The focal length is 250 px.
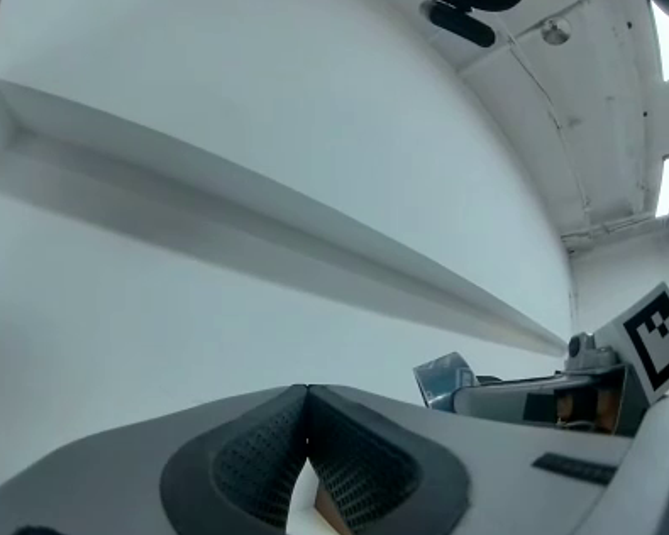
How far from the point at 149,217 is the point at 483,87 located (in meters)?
2.417

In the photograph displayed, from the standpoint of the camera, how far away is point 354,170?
0.607m

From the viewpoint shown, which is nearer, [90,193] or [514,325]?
[90,193]

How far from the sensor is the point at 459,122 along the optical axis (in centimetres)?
121.8

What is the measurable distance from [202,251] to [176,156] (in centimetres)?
20.5

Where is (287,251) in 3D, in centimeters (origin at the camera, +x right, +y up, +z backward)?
(-12.1, 4.1, -64.3)

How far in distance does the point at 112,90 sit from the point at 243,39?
13.76 inches

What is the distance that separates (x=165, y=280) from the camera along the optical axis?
0.448 metres

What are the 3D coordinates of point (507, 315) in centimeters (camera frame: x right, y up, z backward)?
(104.5, -29.3, -140.6)

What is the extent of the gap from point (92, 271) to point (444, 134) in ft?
4.309

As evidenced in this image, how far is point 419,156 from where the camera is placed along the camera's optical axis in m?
0.826

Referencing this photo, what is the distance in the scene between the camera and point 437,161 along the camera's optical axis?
2.993ft

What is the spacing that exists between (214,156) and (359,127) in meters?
0.427

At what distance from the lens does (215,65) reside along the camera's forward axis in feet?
1.365

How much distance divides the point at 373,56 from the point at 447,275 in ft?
2.844

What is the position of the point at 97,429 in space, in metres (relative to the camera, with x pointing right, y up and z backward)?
(-0.429, -0.310, -0.311)

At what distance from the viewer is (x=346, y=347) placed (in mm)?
702

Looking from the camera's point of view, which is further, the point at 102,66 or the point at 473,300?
the point at 473,300

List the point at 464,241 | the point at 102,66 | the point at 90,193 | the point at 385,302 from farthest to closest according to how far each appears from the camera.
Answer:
the point at 464,241
the point at 385,302
the point at 90,193
the point at 102,66

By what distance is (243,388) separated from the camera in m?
0.505

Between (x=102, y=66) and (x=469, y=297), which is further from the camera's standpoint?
(x=469, y=297)

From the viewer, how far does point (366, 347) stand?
750 millimetres

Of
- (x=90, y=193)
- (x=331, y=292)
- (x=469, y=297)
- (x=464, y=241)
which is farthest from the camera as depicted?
(x=469, y=297)
